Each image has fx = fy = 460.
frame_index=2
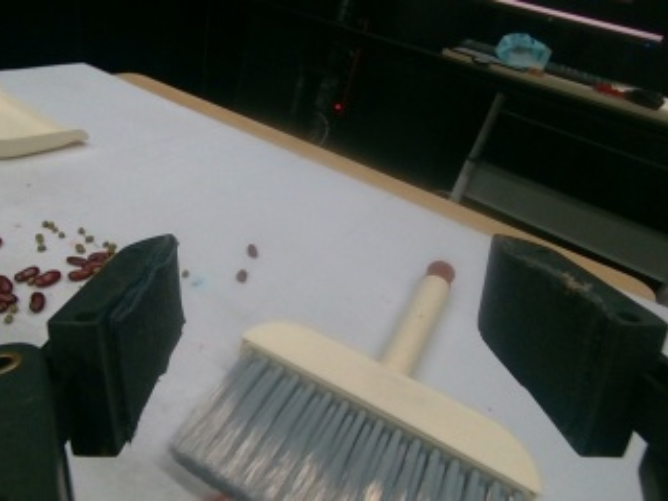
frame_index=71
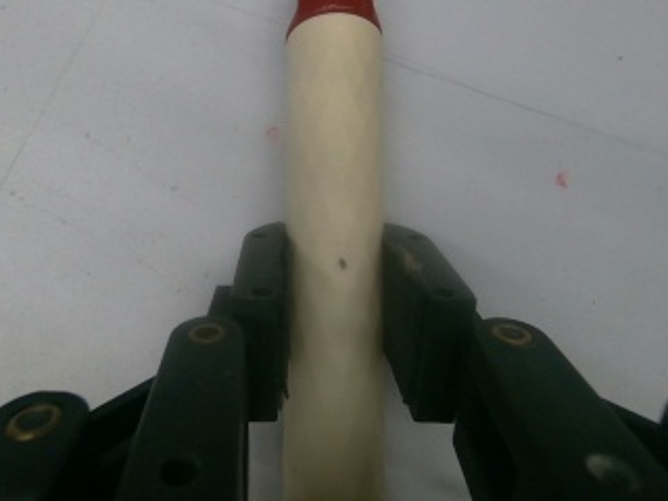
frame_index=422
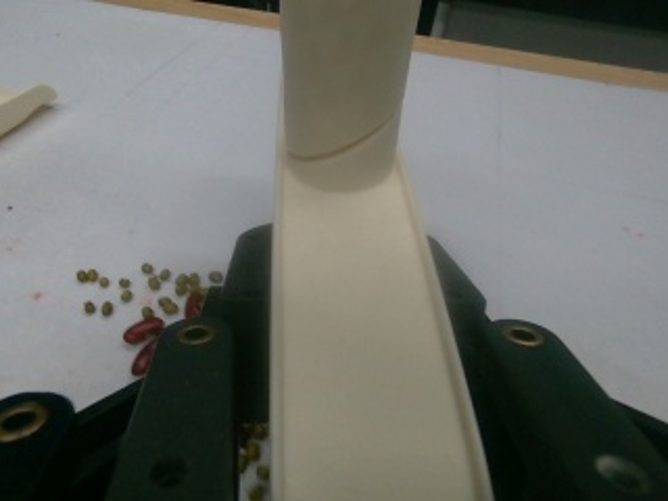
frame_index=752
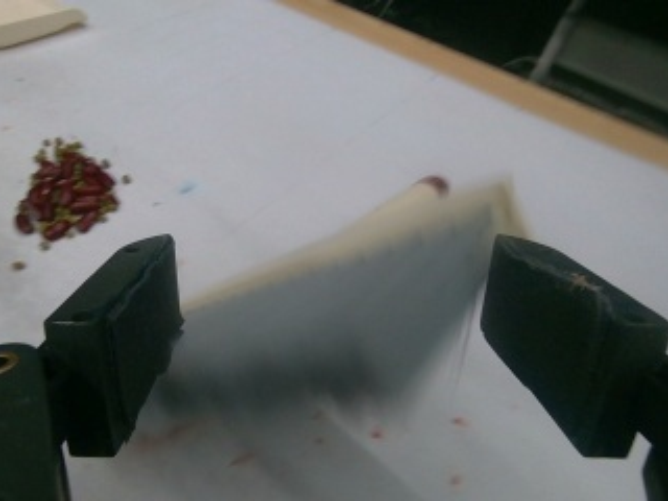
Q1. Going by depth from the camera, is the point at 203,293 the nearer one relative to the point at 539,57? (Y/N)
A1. Y

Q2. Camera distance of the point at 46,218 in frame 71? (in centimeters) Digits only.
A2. 11.1

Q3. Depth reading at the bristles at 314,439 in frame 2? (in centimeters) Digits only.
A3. 22.2

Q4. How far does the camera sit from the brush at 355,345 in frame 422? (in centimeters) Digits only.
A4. 7.5

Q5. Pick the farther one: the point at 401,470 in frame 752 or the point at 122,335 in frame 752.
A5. point at 401,470 in frame 752

